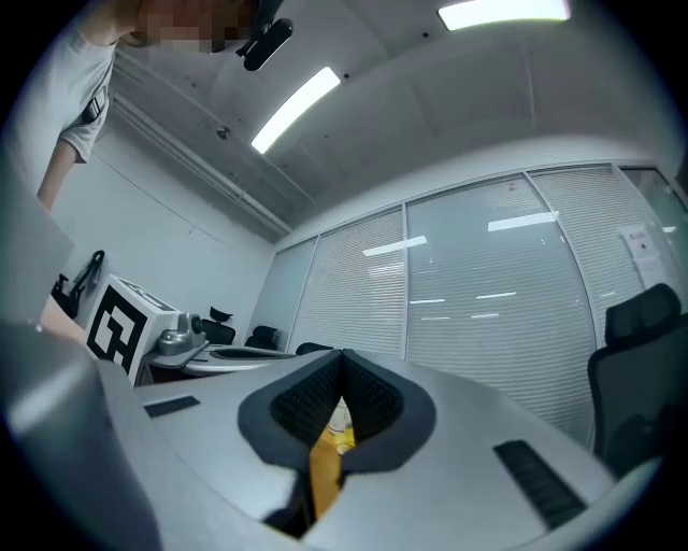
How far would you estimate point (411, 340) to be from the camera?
33.12 inches

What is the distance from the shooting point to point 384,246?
1284 millimetres

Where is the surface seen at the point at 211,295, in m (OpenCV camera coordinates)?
(-1.850, 0.321, 1.854)

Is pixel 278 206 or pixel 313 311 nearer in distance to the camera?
pixel 313 311

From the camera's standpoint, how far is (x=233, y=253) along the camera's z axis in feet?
7.206

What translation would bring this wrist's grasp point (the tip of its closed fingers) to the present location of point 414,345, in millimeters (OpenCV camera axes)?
(391, 358, 710)

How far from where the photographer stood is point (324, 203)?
232.4 cm

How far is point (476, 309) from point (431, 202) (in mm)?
901

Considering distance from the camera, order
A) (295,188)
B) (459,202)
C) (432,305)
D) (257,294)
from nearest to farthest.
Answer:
(432,305), (459,202), (257,294), (295,188)

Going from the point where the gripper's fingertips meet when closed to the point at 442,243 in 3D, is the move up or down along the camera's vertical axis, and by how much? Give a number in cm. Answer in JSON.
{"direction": "up", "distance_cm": 24.3}

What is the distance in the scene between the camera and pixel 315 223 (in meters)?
2.175

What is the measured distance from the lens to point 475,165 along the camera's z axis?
1.020 metres

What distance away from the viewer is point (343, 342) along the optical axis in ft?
3.601

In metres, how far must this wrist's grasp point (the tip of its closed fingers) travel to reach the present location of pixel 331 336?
1.164

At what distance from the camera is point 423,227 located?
1.130 meters

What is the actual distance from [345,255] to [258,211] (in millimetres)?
1685

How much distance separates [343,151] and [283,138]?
945mm

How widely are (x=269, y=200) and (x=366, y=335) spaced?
271.9 centimetres

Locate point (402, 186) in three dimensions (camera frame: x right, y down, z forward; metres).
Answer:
(0.568, -0.849, 1.453)

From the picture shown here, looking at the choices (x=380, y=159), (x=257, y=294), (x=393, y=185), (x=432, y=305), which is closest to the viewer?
(x=432, y=305)

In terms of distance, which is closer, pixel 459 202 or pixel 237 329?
pixel 459 202

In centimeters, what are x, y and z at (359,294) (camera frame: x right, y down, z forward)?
(10.8, 16.8, 121.6)

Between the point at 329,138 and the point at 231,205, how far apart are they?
1.876m

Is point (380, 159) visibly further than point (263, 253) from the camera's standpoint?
No

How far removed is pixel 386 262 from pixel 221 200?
272.3 cm

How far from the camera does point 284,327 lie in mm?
1561

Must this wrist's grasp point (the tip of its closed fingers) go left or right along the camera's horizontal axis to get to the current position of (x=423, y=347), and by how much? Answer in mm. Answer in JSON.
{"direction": "right", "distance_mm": 430}
